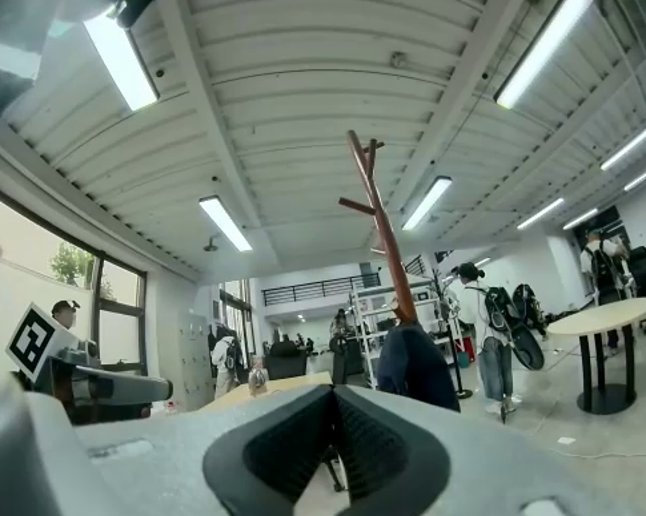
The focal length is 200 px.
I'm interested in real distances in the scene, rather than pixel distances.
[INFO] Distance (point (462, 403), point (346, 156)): 3.10 m
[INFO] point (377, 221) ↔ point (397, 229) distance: 3.54 m
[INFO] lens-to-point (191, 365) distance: 2.54 m
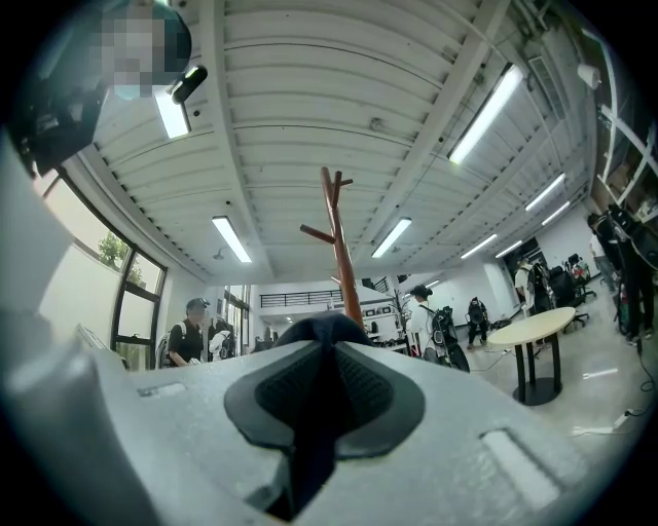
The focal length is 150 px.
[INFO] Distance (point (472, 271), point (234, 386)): 5.93 m
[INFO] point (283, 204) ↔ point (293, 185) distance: 0.36 m
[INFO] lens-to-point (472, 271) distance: 3.91 m
